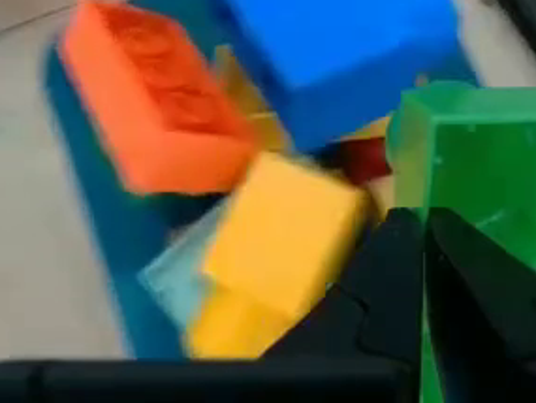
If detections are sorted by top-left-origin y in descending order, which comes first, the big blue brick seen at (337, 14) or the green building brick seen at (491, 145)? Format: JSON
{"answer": "the green building brick"}
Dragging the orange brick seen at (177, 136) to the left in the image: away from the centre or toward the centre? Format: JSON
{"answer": "away from the centre"}
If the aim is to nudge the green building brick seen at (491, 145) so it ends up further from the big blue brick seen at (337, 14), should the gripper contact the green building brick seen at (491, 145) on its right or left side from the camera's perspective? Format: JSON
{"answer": "left"}
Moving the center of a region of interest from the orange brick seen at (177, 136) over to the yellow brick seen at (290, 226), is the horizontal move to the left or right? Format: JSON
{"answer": "right"}
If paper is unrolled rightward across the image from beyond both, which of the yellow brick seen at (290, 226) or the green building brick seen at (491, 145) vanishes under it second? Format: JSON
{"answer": "the green building brick"}
